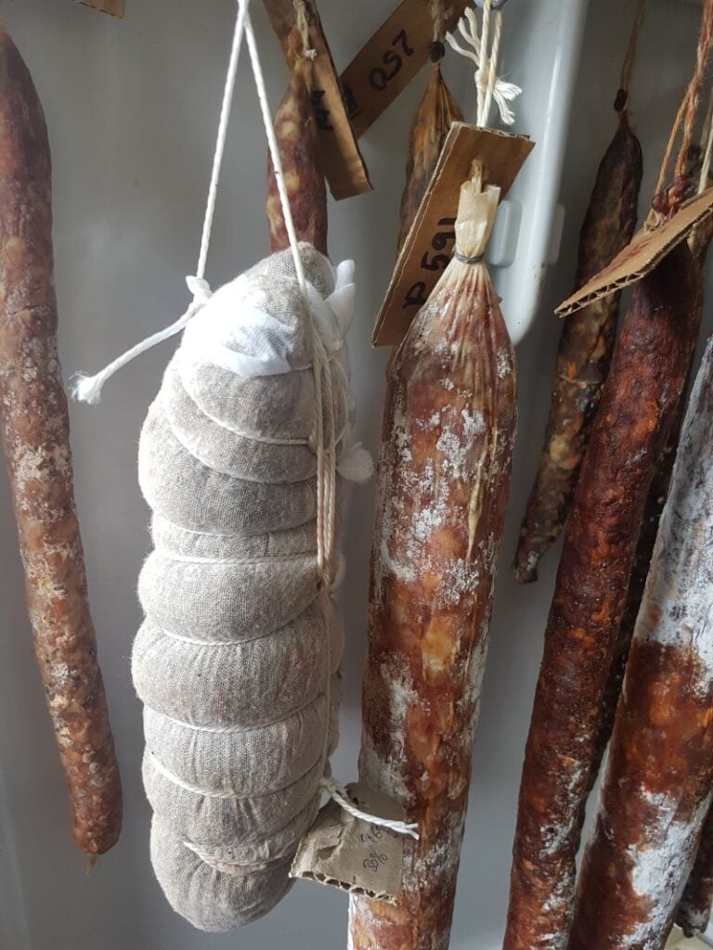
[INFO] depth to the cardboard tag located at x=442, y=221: 40cm.
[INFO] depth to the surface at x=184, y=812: 39cm.
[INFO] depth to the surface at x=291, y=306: 35cm.
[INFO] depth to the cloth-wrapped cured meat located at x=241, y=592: 36cm.
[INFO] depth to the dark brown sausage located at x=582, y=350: 53cm.
